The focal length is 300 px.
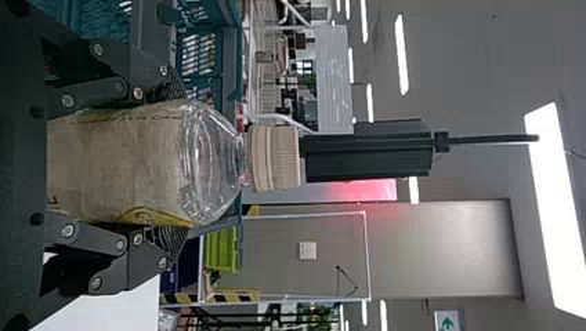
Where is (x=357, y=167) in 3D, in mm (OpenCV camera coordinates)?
(335, 19, 1687)

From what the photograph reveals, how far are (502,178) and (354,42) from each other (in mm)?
6743

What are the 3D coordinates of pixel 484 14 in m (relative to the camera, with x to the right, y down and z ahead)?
(1.613, -1.296, 2.565)

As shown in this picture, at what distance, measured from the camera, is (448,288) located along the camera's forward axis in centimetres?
217.4

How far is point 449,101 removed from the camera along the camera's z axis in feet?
10.425

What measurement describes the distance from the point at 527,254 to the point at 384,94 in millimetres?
3982

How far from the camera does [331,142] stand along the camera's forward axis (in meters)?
1.619

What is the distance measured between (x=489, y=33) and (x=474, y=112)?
2.169 ft

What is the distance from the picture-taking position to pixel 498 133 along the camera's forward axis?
2395mm

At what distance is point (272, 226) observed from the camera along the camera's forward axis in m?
2.328

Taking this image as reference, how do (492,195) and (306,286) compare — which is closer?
(306,286)

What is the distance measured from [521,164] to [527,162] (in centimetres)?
5.5

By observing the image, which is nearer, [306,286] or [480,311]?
[306,286]

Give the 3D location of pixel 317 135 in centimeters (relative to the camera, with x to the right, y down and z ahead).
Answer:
(10.8, -15.7, 165.6)

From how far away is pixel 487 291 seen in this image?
2.148m

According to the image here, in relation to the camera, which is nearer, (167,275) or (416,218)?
(167,275)

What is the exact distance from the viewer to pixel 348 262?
2.245 meters

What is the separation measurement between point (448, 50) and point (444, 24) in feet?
1.119

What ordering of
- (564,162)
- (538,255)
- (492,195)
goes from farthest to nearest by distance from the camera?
(492,195) > (538,255) > (564,162)

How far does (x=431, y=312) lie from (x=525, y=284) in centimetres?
126.7

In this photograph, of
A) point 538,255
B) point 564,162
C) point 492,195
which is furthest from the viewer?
point 492,195

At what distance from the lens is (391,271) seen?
2.227 meters

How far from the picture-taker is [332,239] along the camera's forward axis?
2283 mm
